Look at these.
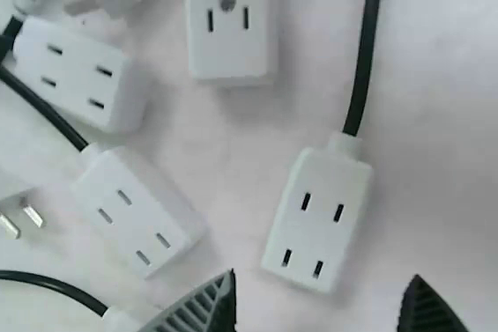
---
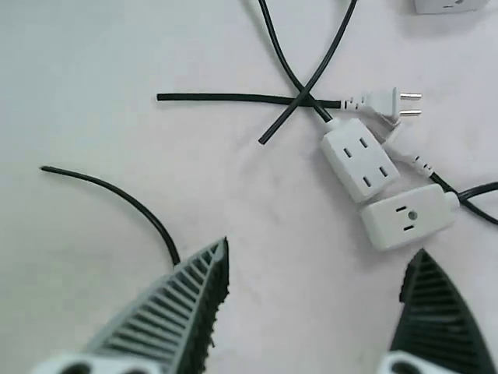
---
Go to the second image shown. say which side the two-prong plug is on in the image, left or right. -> right
